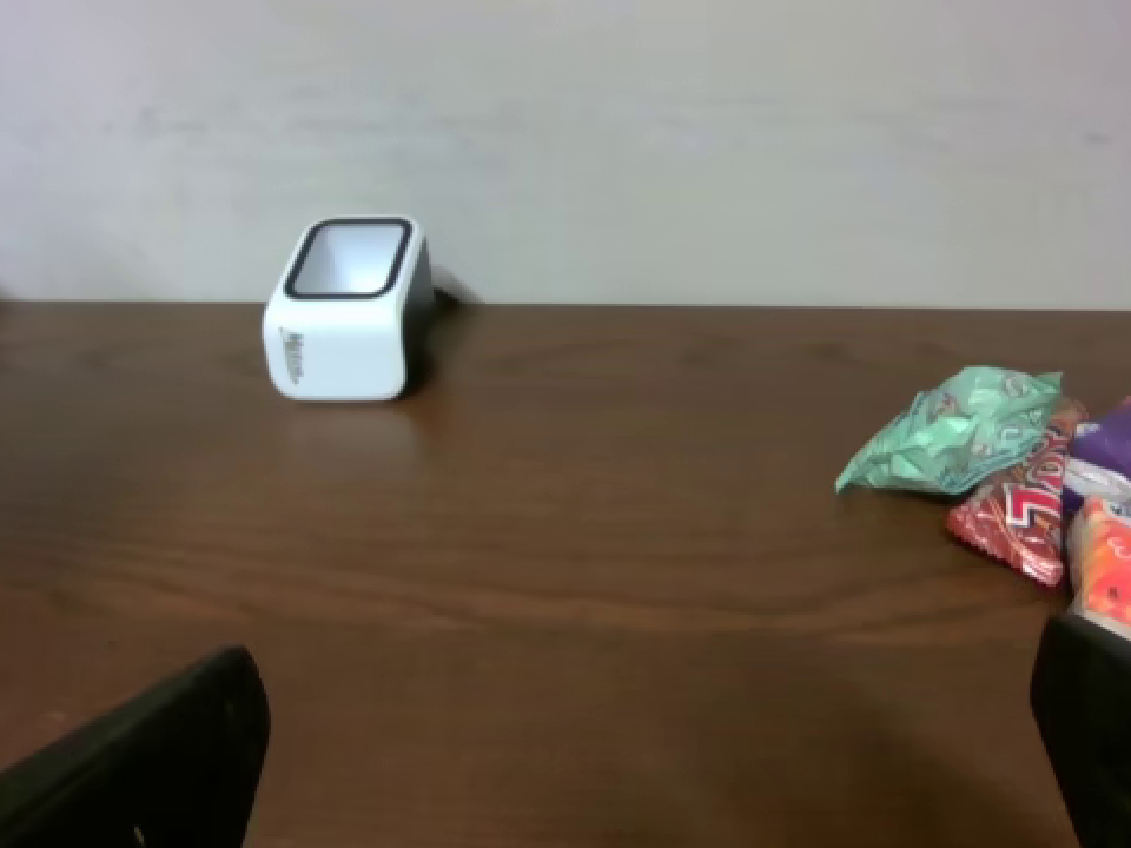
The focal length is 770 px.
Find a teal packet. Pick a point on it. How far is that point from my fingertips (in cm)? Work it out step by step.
Where the fingertips would meet: pixel (627, 701), depth: about 9.5 cm
Teal packet: pixel (969, 427), depth: about 37.1 cm
Forward = object depth - fingertip depth = 37.1 - 9.5 = 27.6 cm
Right of the fingertips: about 16.6 cm
Down from the fingertips: about -3.2 cm
Total distance = sqrt(forward^2 + right^2 + down^2) = sqrt(27.6^2 + 16.6^2 + (-3.2)^2) = 32.4 cm
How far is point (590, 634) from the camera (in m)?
0.322
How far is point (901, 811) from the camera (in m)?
0.253
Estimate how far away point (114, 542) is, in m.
0.377
